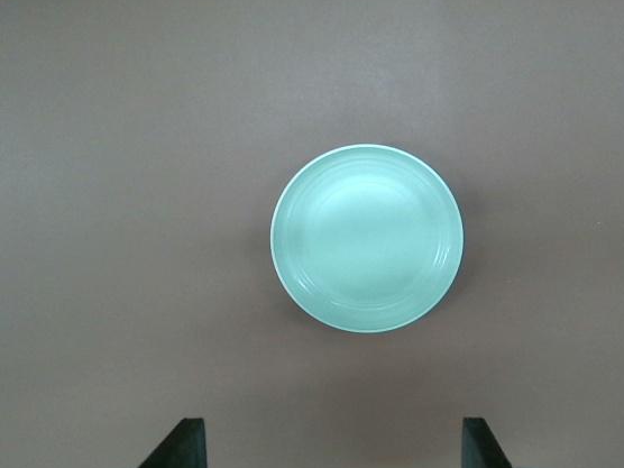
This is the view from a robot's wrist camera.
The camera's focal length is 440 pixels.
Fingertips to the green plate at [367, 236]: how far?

~0.315 meters.

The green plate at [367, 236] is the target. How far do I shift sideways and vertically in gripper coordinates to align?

Right: 0.015 meters; up: 0.064 meters.

